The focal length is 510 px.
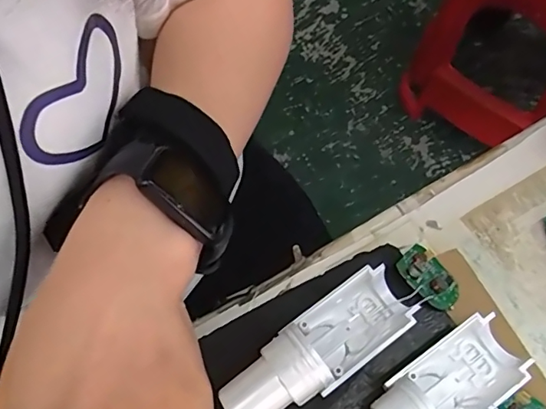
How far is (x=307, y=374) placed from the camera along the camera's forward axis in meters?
0.205

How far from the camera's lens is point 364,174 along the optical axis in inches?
42.81

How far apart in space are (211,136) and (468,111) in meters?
0.841

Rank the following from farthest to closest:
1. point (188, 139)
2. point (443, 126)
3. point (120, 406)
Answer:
point (443, 126), point (188, 139), point (120, 406)

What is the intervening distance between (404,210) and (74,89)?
0.587 feet

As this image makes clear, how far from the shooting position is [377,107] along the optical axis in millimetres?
1149

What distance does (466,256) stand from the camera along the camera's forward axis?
0.265 metres

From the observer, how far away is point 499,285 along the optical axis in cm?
25.7

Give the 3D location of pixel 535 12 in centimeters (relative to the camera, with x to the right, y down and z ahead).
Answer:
(41.3, -30.2, 77.6)

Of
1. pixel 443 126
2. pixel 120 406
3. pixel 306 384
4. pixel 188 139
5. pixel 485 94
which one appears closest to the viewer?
pixel 120 406

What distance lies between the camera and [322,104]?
1.172m

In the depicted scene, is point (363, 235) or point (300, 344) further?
point (363, 235)

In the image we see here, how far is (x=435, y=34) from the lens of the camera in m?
0.974

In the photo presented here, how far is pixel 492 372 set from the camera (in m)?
0.227

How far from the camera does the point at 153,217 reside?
212 millimetres

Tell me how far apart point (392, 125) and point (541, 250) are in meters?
0.893

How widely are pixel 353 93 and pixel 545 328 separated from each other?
3.208ft

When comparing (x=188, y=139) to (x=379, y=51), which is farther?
(x=379, y=51)

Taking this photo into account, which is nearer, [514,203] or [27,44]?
[27,44]

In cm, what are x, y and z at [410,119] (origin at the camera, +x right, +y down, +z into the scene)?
(30.7, -18.9, 111.6)

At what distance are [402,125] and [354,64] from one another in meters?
0.200

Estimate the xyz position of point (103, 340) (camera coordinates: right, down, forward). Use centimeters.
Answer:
(-6.1, 5.0, 18.8)

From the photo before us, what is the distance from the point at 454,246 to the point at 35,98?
210 mm
